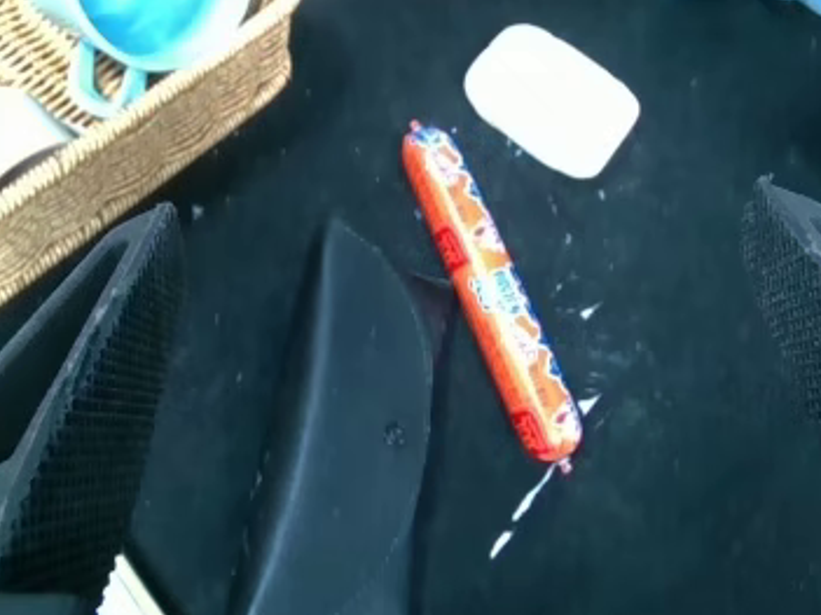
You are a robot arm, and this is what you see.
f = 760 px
Measure the width of the white soap bar at column 548, row 97 from the image.
=> 8.8 cm
Of the two, the orange-red sausage stick and the white soap bar at column 548, row 97, which is closest to the camera?
=> the orange-red sausage stick
